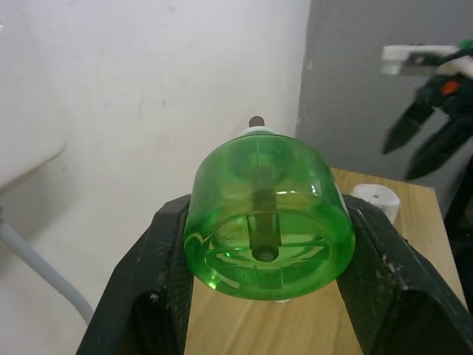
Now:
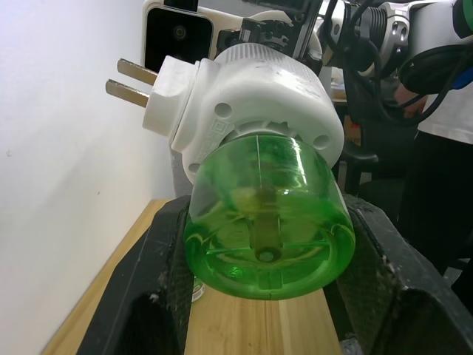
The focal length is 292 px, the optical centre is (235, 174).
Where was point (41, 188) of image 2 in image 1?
[198, 121]
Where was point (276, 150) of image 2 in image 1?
on the gripper
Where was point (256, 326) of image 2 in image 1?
hidden
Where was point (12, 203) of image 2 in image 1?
[178, 128]
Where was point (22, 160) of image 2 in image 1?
[190, 92]
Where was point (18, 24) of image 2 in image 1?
out of view
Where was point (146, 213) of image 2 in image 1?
hidden
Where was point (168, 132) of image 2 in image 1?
moved
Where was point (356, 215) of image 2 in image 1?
on the gripper
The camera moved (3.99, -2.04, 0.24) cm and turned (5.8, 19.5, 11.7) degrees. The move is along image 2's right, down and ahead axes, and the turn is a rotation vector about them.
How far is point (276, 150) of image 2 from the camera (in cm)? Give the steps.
In image 1: it moves with the camera, so can't triangulate
Depth by eye: about 7.5 cm
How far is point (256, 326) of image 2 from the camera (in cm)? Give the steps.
In image 1: hidden, so can't triangulate
Depth by eye: about 27.7 cm
